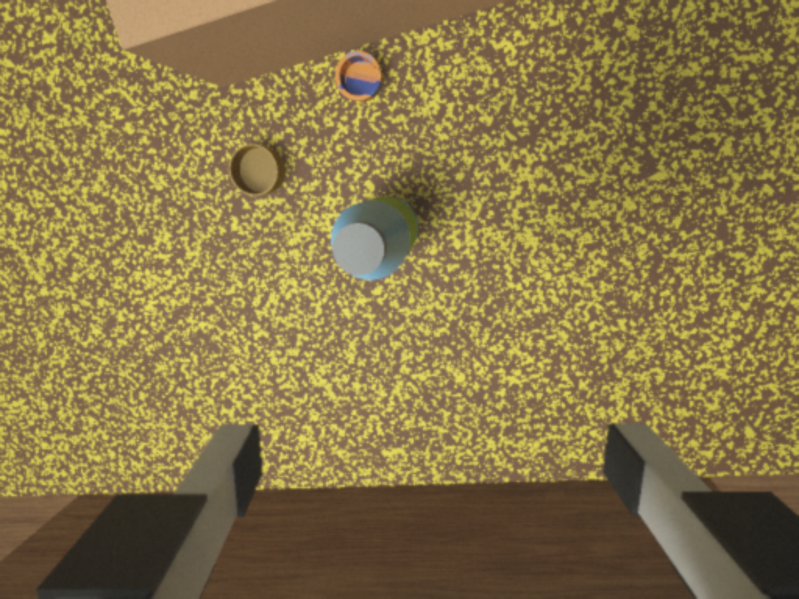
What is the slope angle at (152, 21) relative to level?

0°

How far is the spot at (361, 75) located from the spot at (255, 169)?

11 cm

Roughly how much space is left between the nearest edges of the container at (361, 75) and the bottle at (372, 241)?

7 cm

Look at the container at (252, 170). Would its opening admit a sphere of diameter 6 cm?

no

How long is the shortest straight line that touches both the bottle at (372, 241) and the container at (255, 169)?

7 cm

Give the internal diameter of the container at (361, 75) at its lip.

3 cm

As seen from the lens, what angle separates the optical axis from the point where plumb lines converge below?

15°

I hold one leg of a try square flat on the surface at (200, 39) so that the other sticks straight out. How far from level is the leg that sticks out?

0°

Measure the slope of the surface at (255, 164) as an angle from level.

0°

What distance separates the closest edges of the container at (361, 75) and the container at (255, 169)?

7 cm

